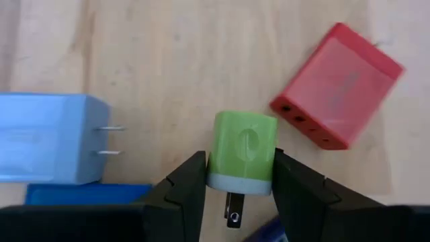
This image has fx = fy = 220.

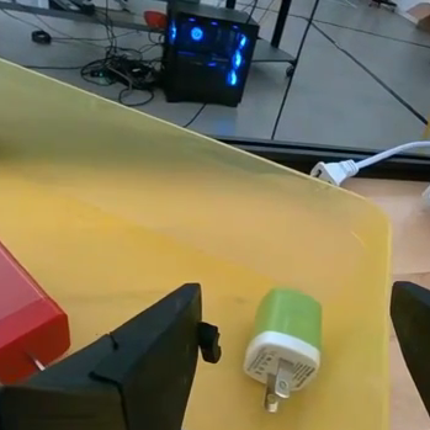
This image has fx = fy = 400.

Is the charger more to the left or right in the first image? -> left
